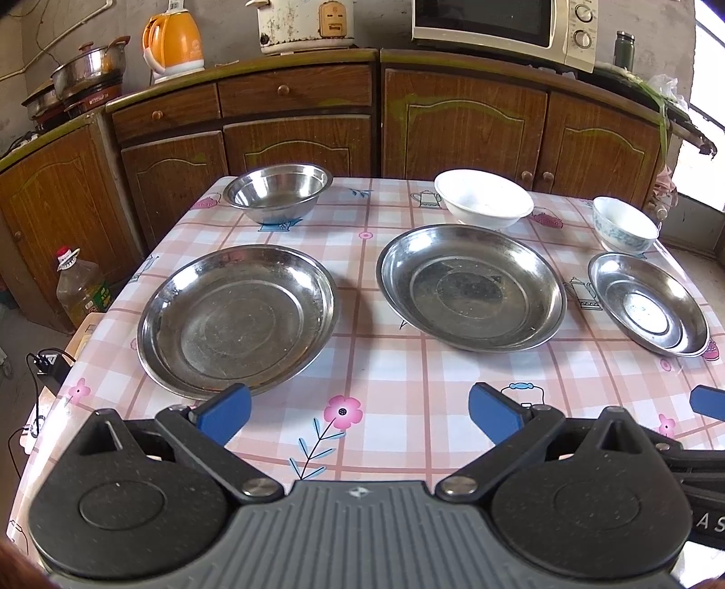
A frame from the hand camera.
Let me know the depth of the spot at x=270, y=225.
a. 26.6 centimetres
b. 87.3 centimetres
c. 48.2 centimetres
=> c. 48.2 centimetres
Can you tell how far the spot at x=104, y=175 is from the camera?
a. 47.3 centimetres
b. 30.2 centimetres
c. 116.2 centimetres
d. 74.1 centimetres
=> d. 74.1 centimetres
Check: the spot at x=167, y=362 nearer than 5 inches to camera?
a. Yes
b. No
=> b. No
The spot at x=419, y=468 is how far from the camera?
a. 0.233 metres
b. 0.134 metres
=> a. 0.233 metres
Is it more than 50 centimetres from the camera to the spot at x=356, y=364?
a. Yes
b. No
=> b. No
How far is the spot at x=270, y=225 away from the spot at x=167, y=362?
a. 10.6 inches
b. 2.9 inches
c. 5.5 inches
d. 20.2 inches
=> a. 10.6 inches
